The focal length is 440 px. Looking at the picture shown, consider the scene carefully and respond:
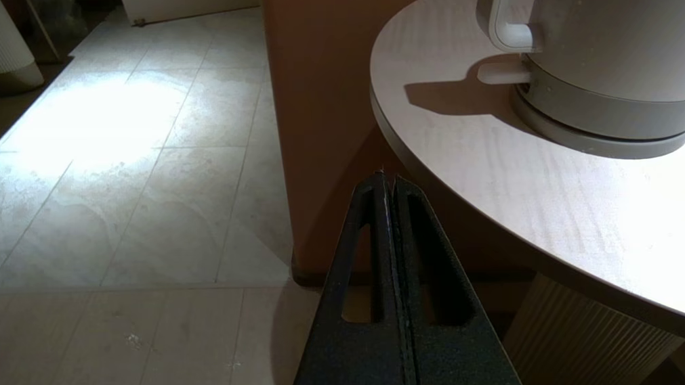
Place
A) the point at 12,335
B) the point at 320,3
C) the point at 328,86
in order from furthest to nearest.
the point at 12,335
the point at 328,86
the point at 320,3

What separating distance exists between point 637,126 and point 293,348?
0.87 metres

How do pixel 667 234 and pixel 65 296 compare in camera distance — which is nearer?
pixel 667 234

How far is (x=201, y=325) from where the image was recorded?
105.1 cm

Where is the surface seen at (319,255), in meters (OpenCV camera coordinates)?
(-0.055, 0.155, 1.080)

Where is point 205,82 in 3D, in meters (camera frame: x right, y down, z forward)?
(-0.573, -0.461, 1.881)

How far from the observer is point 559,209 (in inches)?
11.26

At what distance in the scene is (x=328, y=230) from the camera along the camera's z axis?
1020mm

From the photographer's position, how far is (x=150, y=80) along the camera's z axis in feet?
6.25

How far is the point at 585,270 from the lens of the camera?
25.0 centimetres

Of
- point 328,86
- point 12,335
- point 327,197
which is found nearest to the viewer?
point 328,86

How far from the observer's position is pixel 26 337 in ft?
3.44

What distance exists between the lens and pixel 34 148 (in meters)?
1.58

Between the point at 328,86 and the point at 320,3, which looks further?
the point at 328,86

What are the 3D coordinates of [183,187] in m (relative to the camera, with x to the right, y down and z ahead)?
(-0.501, -0.017, 1.408)

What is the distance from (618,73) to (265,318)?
0.94 m

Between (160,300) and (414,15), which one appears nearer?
(414,15)

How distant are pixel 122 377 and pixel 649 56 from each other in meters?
1.09

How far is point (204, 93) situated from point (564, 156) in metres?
1.70

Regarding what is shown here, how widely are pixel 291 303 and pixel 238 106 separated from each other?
0.93 metres

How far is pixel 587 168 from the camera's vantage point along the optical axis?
0.32 m

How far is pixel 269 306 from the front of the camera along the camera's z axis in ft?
3.57

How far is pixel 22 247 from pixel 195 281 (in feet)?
1.76
